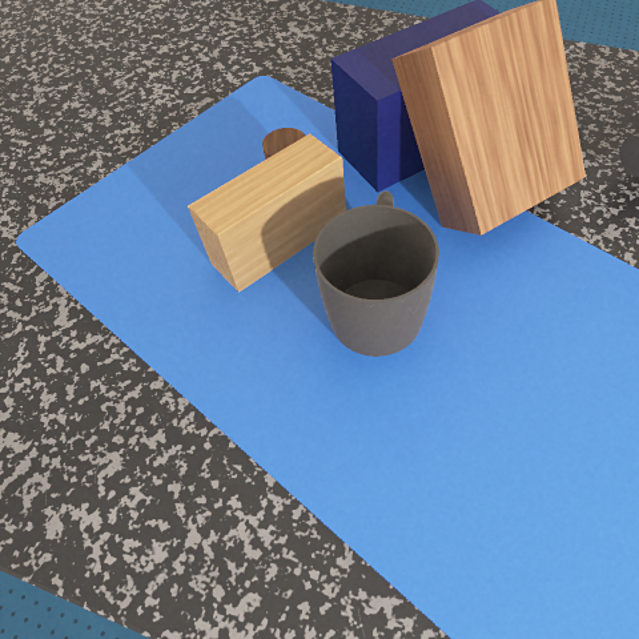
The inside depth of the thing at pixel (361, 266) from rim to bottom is 7cm.
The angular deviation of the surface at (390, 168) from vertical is 0 degrees.
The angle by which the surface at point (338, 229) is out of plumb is 1 degree.
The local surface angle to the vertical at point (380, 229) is 2 degrees.
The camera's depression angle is 57 degrees.
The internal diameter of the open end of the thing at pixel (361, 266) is 7cm.
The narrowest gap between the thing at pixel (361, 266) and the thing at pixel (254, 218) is 3cm.
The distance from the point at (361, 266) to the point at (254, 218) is 8cm.
